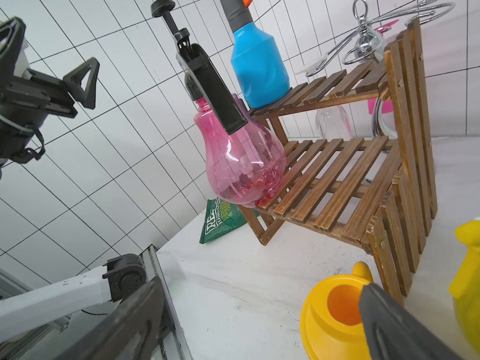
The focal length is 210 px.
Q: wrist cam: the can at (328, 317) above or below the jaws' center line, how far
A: 5.1 inches down
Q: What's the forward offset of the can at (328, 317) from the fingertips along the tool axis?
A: 2.7 inches
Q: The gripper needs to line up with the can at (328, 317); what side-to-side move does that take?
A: 2.7 inches right
